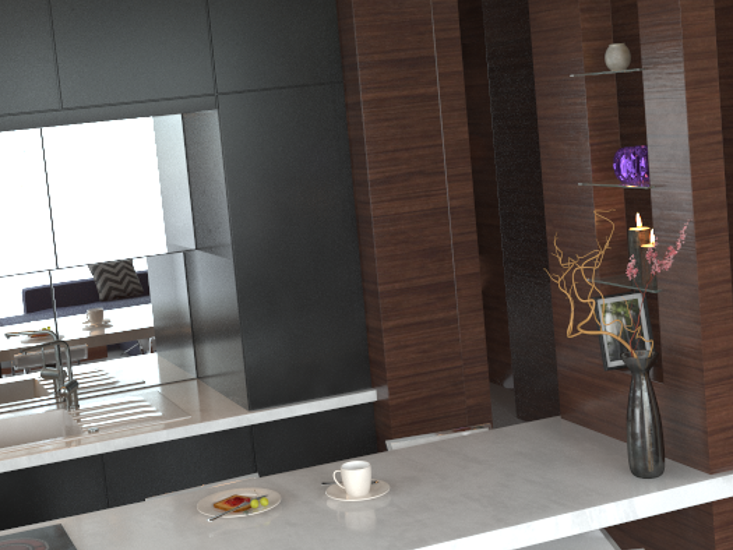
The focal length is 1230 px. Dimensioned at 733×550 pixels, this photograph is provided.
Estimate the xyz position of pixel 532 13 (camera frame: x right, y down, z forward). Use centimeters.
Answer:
(52, -82, 390)

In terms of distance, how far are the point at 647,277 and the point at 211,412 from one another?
174 cm

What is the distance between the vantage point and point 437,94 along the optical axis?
4.55 metres

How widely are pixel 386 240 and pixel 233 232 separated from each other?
0.56m

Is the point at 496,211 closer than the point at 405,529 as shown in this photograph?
No

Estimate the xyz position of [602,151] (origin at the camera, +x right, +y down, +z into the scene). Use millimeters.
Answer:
(703, -372, 3753)

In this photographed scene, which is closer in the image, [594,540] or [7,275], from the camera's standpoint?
[594,540]

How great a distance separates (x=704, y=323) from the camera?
3.40m

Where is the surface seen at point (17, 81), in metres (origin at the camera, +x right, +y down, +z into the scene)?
(-1.17, -0.65, 4.05)

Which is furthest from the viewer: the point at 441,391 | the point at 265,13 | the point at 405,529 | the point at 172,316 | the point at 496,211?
the point at 496,211

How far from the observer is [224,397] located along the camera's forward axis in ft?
15.7

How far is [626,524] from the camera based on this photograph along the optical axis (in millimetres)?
3866

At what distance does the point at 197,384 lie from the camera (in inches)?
198

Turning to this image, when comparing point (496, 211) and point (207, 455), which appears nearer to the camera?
point (207, 455)

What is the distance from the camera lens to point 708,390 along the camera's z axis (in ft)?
11.2

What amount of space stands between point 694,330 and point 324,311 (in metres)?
1.57

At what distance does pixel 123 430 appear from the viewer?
14.4ft

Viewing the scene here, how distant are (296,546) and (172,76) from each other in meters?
1.85

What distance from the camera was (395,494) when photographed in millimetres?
3487

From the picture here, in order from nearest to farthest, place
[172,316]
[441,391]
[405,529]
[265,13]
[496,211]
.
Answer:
[405,529] < [265,13] < [441,391] < [172,316] < [496,211]

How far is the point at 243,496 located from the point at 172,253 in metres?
1.54

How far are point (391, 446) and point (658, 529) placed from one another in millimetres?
868

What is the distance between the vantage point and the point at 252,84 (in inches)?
173
